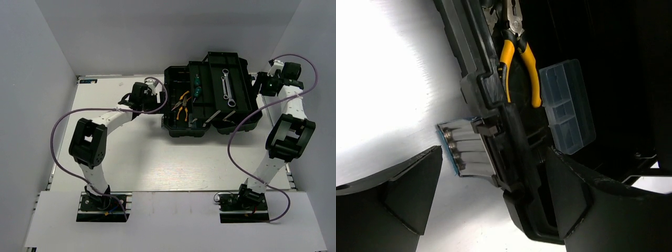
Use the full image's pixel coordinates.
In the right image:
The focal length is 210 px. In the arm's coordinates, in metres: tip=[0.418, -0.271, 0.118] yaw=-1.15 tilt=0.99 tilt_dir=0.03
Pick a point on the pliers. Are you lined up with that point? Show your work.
Pliers: at (531, 64)
Spot straight below the gripper: (487, 149)
Gap right in the picture: about 0.092 m
Gap up in the picture: about 0.096 m
Picture right, in the arm's axes = (cos(yaw), sin(yaw)) = (cos(-1.15), sin(-1.15)) = (0.408, -0.913)
Picture up, in the arm's axes = (-sin(yaw), cos(yaw)) = (0.913, 0.408)
Move = gap right * picture right + gap up * picture up = 0.092 * (0.408, -0.913) + 0.096 * (0.913, 0.408) = (0.125, -0.045) m
Target = tip + move = (0.418, -0.271) + (0.125, -0.045) = (0.543, -0.316) m
Distance to move = sqrt(0.125^2 + (-0.045)^2) = 0.133 m
Lined up (within 0.02 m)? 0.133 >= 0.02, so no
